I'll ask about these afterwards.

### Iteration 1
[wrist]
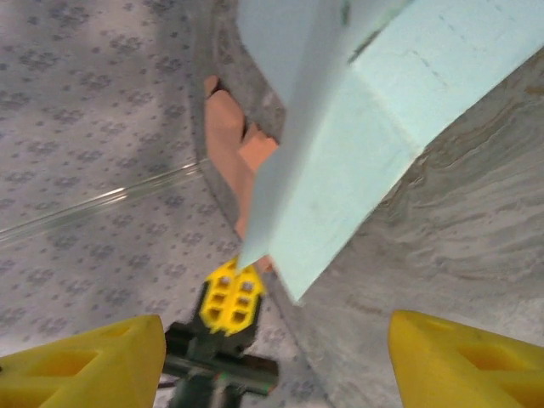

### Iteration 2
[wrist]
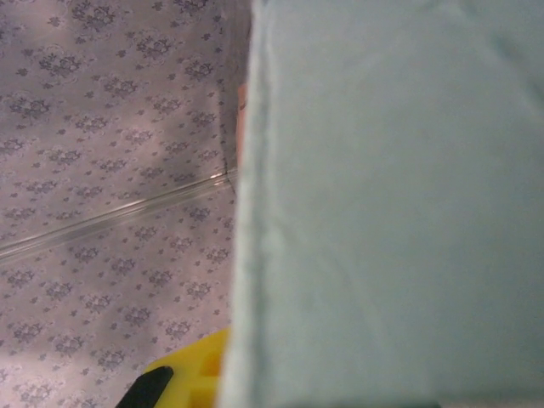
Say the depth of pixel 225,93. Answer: 58.5 centimeters
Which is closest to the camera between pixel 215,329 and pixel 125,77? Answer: Pixel 125,77
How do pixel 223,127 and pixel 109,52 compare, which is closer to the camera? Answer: Pixel 109,52
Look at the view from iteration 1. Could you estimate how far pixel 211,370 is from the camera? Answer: 24.3 centimeters
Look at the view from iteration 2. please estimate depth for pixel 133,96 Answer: 54.9 centimeters
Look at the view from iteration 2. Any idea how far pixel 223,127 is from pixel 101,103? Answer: 22.9 centimeters
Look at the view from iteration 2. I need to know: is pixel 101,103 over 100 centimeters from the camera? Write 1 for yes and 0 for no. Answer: 0
